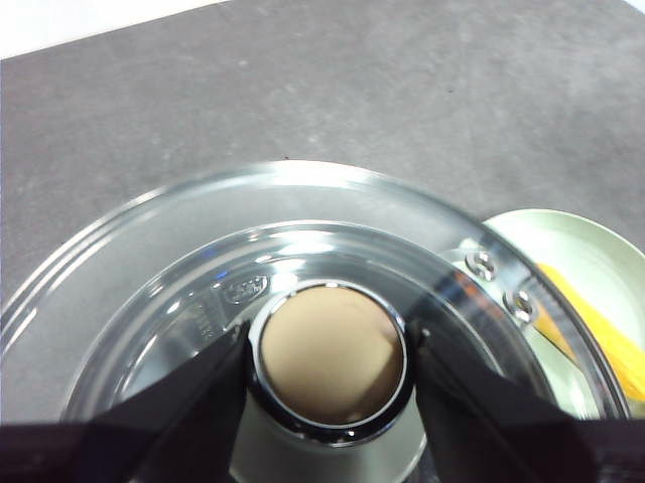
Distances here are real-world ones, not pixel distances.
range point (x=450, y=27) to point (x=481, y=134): 21.3 centimetres
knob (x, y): (x=333, y=363)
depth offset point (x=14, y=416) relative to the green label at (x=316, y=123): no green label in view
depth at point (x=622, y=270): 43.7 centimetres
